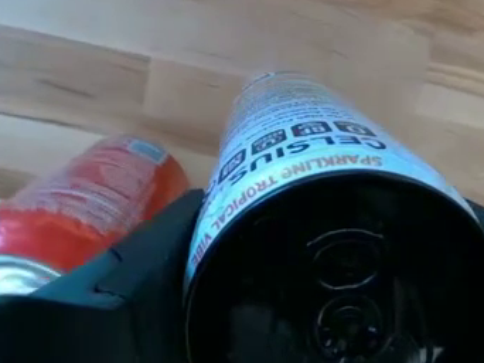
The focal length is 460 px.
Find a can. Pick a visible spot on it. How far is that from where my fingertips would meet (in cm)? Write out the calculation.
Where the fingertips would meet: at (340, 213), depth ≈ 10.9 cm
Can: at (341, 281), depth ≈ 8.0 cm
Ahead = object depth - fingertip depth = 8.0 - 10.9 = -2.9 cm
Right of the fingertips ≈ -0.3 cm
Down from the fingertips ≈ 0.7 cm
Total distance = √(ahead² + right² + down²) = √((-2.9)² + (-0.3)² + 0.7²) = 3.0 cm
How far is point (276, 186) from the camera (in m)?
0.076
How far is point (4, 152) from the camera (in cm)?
23.3
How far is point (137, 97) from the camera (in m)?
0.233
